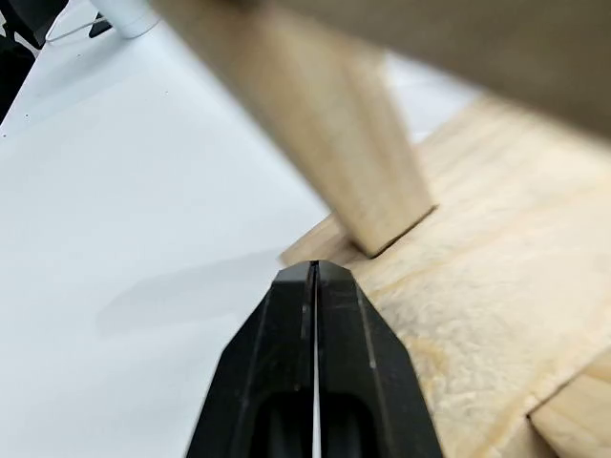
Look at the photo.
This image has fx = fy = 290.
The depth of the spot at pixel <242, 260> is 17.4cm.
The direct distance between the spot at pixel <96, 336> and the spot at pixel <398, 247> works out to 19.2cm.
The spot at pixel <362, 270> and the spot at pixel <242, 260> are 8.0cm apart.
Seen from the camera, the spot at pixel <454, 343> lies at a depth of 9.9cm.
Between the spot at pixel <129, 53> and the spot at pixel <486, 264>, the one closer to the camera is the spot at pixel <486, 264>.
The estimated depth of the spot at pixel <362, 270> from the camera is 12.5cm.
